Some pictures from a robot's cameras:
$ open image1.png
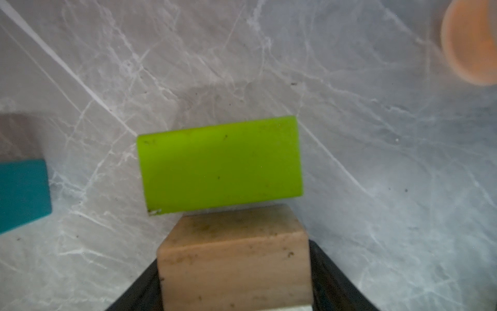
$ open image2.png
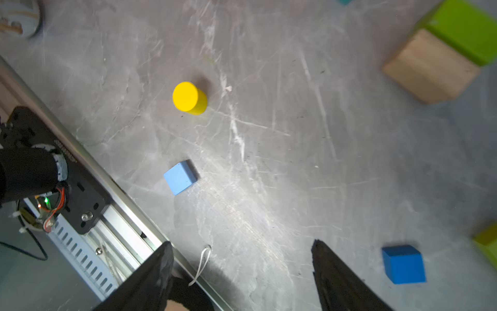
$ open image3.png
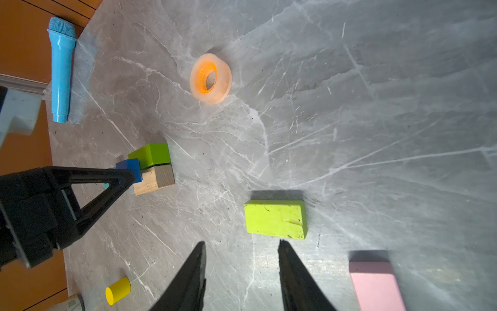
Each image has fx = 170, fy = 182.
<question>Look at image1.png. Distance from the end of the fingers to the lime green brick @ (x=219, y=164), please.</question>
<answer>5.5 centimeters</answer>
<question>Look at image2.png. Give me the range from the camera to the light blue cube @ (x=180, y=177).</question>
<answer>21.5 centimeters</answer>
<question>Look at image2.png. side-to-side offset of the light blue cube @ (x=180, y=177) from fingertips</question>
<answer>left by 7.5 centimeters</answer>
